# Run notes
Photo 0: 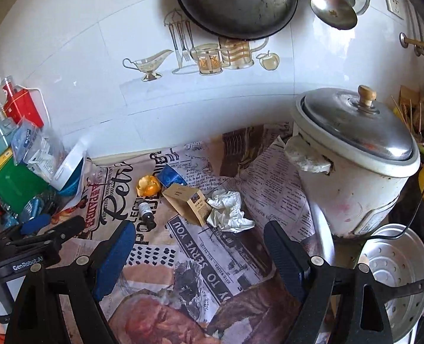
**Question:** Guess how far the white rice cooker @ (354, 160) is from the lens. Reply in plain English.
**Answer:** I'd estimate 15.0 cm.

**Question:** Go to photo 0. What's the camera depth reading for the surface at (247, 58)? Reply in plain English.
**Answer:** The surface at (247, 58) sits about 32.2 cm away.

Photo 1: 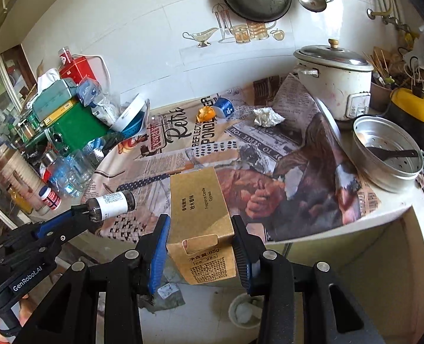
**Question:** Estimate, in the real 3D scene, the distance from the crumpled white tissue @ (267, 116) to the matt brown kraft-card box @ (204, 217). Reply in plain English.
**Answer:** Straight line: 41.2 cm.

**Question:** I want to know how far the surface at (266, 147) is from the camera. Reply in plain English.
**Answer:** Close to 42.5 cm.

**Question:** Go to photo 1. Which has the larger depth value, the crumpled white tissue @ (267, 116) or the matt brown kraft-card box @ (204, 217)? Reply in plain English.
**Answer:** I think the crumpled white tissue.

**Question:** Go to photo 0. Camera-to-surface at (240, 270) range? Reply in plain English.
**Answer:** The depth is 26.3 cm.

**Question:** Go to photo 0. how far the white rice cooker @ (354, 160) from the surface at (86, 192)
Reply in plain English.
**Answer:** It comes to 63.2 cm.

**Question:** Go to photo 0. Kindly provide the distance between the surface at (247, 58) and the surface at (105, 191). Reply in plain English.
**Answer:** Close to 49.8 cm.

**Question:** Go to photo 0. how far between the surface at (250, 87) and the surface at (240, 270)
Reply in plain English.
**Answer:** Straight line: 36.6 cm.

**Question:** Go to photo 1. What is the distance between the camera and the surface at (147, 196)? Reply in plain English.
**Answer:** That's 40.1 cm.

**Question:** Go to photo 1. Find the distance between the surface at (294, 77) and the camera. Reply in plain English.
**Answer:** Close to 43.6 cm.

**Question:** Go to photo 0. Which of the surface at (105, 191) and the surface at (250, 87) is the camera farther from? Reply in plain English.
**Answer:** Probably the surface at (105, 191).

